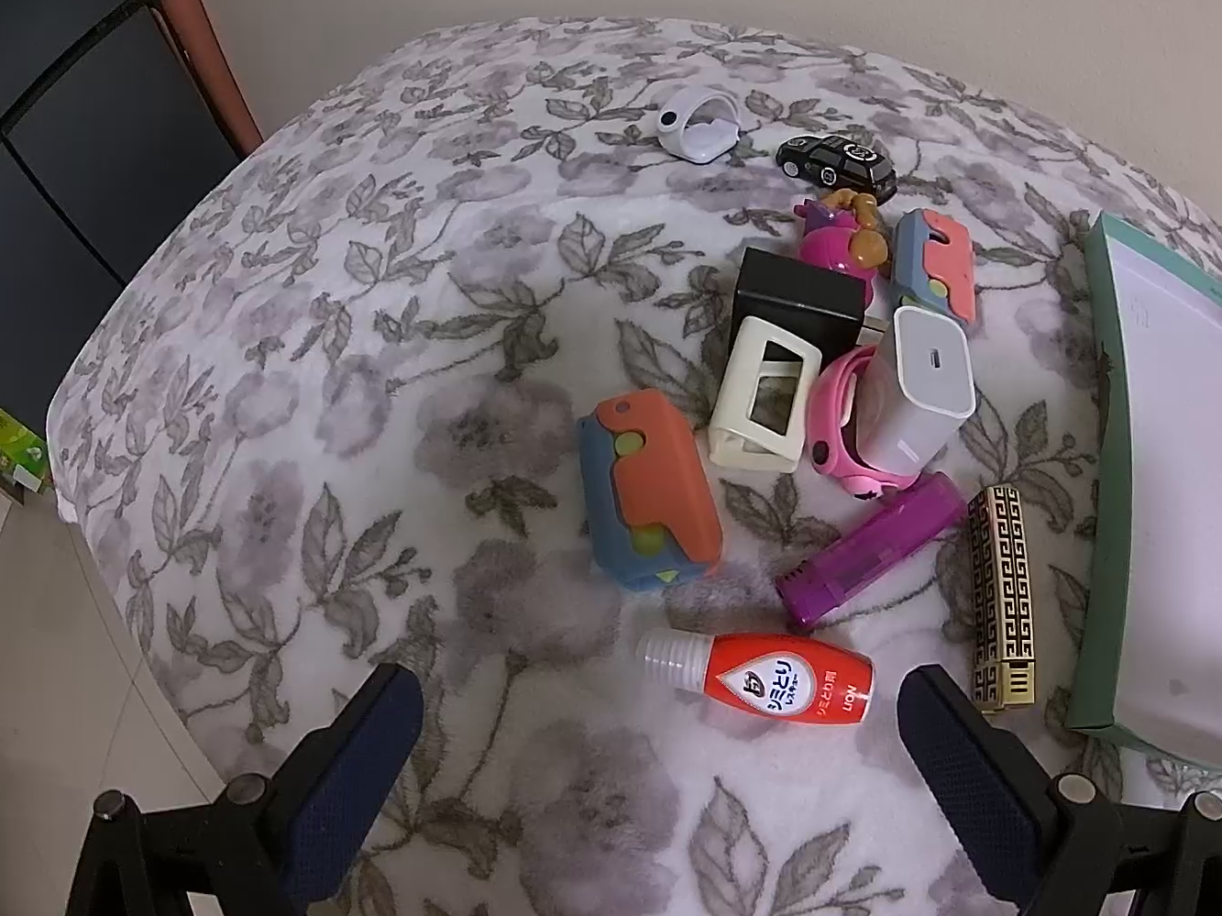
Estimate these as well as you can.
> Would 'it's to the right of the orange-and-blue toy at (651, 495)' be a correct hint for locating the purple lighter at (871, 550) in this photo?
Yes.
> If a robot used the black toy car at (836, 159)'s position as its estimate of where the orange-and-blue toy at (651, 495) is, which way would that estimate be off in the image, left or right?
Right.
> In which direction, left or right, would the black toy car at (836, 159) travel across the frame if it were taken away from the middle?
Right.
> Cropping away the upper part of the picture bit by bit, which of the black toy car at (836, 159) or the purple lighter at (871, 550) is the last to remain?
The purple lighter.
